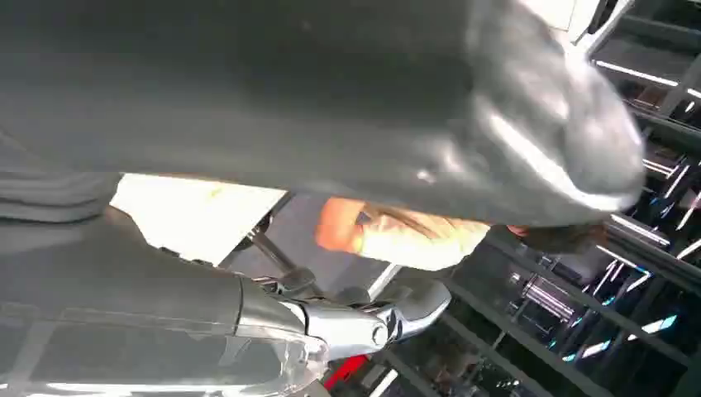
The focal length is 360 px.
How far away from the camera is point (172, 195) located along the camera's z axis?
1.684 ft

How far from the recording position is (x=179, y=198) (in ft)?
1.718
